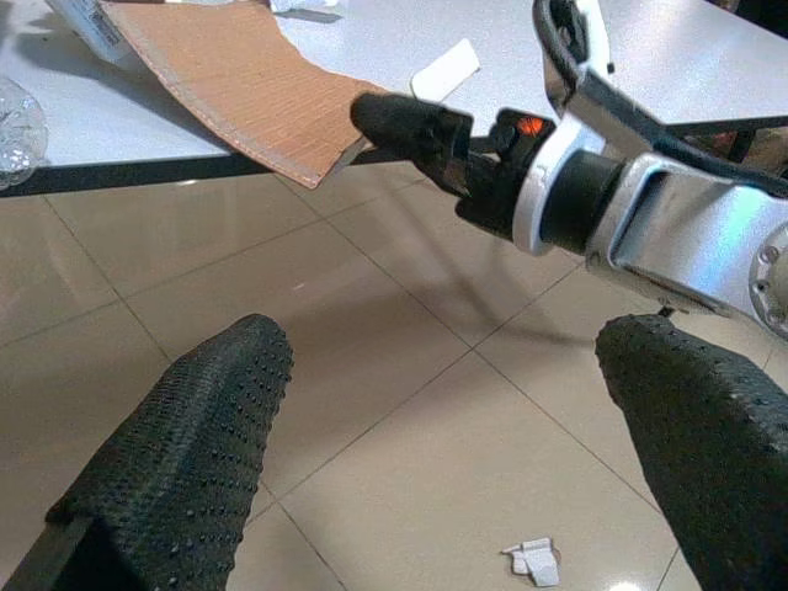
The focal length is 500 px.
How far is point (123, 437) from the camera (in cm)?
6.4
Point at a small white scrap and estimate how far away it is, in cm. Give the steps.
Pixel: (531, 560)
Endpoints: (512, 570), (556, 559)
Apparent size = √((556 − 512)² + (570 − 559)²) = 45 px
True size ≈ 7.4 cm
Distance from the camera = focal length × true size ÷ apparent size = 500 × 7.4 ÷ 45 = 82.2 cm
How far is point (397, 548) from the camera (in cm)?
76.8
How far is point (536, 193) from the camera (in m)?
0.210
